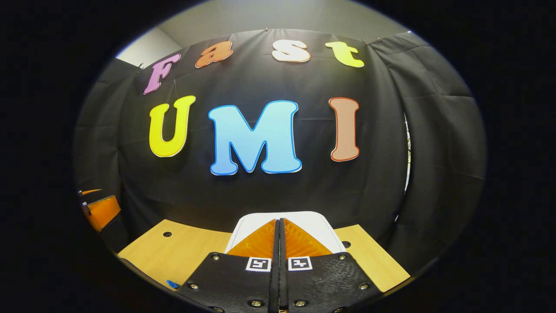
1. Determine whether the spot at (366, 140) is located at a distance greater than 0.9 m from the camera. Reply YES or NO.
NO
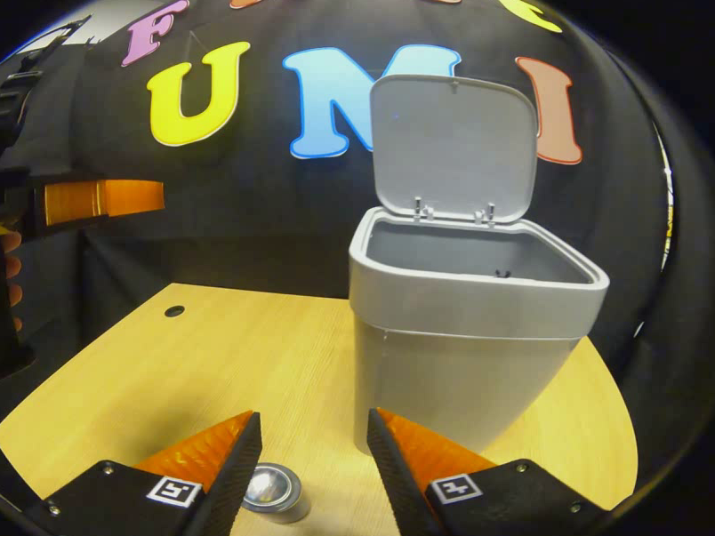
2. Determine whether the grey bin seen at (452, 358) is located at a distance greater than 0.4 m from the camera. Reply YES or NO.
NO
